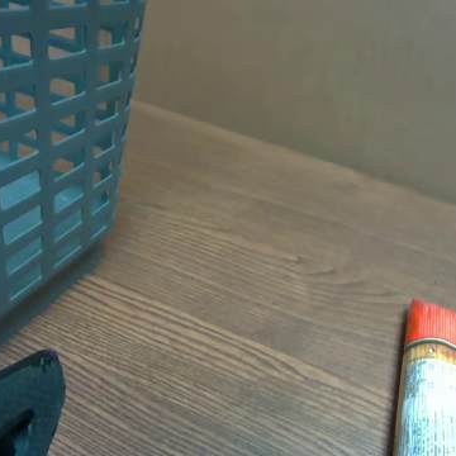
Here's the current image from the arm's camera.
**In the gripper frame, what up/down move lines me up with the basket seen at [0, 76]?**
54 mm up.

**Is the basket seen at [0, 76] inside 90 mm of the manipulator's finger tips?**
No.

